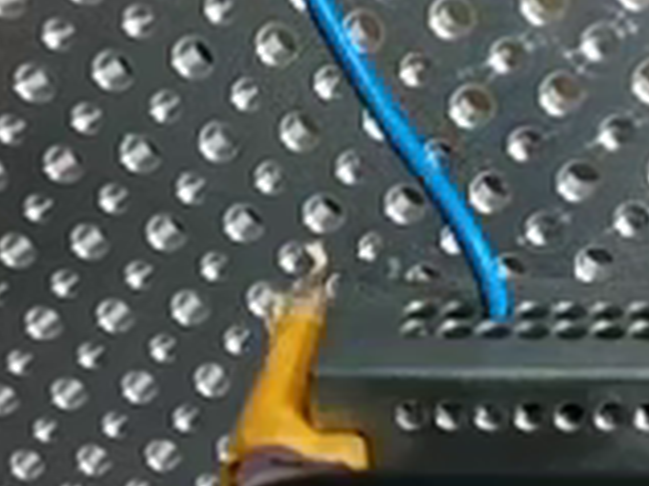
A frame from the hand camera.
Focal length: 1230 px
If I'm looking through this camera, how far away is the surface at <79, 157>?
0.299 metres, roughly.
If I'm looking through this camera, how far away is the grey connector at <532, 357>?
0.122 metres, roughly.
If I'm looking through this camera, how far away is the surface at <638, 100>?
0.248 metres, roughly.
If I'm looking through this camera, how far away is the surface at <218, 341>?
0.307 metres, roughly.
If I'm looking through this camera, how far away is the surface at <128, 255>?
0.305 metres, roughly.
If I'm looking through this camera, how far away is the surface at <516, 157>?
0.262 metres, roughly.
